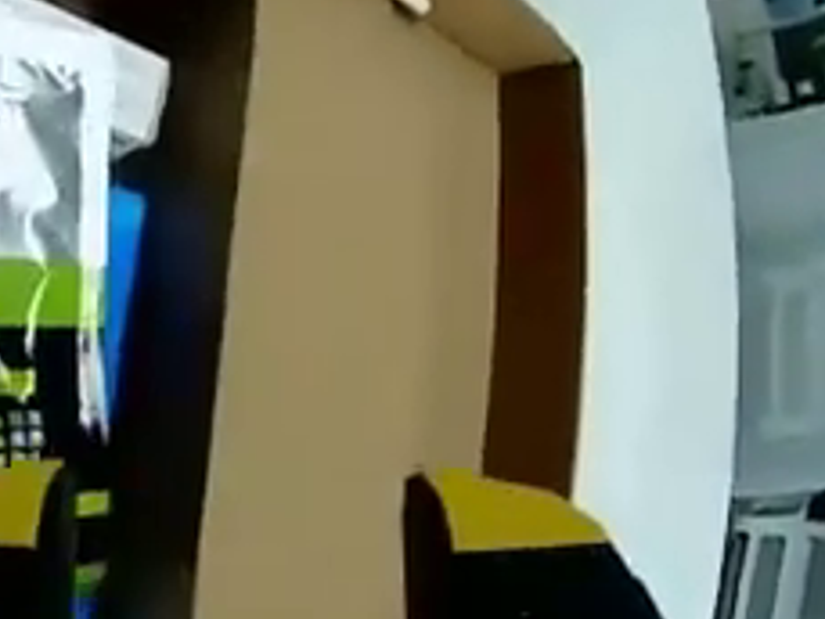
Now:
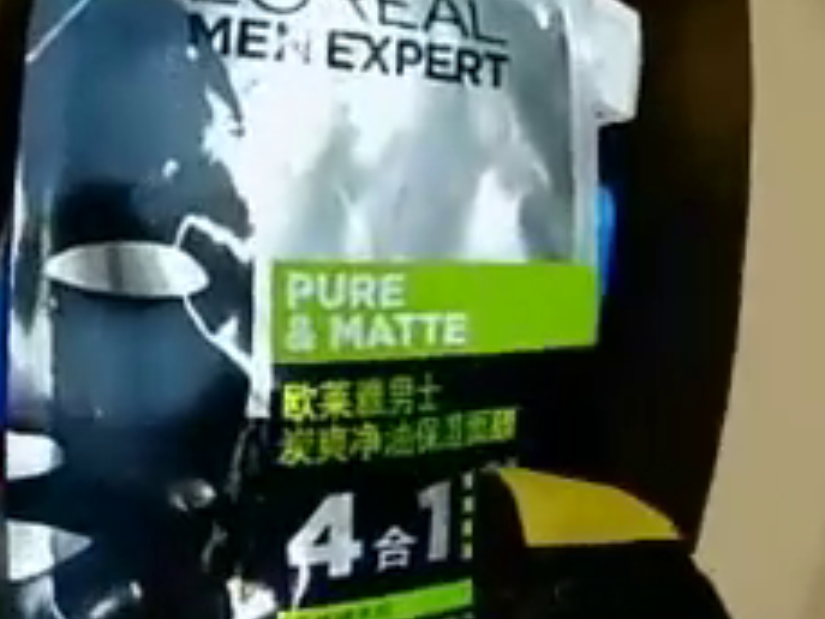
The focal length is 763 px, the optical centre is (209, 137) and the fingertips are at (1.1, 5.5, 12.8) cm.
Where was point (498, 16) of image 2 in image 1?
[19, 70]
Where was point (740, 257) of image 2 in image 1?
[227, 257]
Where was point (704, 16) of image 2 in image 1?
[224, 59]
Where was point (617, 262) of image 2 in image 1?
[144, 257]
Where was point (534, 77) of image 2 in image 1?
[47, 115]
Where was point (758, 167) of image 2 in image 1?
[252, 181]
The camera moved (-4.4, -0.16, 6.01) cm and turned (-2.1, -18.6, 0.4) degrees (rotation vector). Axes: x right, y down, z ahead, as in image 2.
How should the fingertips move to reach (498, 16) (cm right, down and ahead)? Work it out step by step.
In image 1: (19, 70)
Lens distortion: too large to triangulate
Depth ≈ 15.0 cm
Right of the camera ≈ 6.0 cm
Down from the camera ≈ -2.5 cm
From the fingertips = (right, down, depth) − fingertips = (6.0, -2.5, 15.0) − (1.1, 5.5, 12.8) = (4.9, -8.0, 2.2) cm
Between the fingers? no
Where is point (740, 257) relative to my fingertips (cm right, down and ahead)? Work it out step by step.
In image 1: (227, 257)
Lens distortion: too large to triangulate
Depth ≈ 13.4 cm
Right of the camera ≈ 11.5 cm
Down from the camera ≈ 2.6 cm
From the fingertips = (right, down, depth) − fingertips = (11.5, 2.6, 13.4) − (1.1, 5.5, 12.8) = (10.4, -2.9, 0.6) cm
Between the fingers? no
